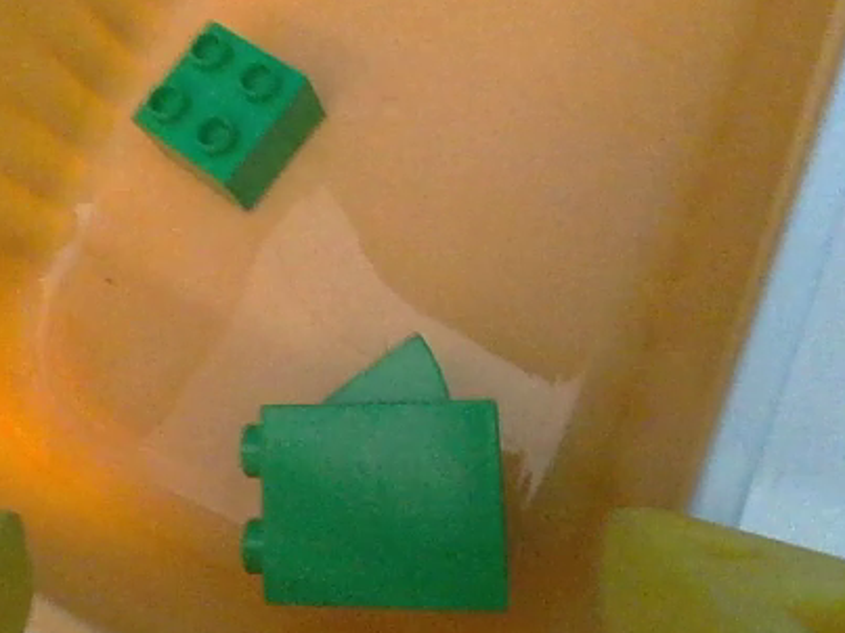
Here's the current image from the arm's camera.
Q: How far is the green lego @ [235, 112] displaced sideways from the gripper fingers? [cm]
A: Left: 1.7cm.
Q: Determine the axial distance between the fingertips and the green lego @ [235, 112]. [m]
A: 0.116m.
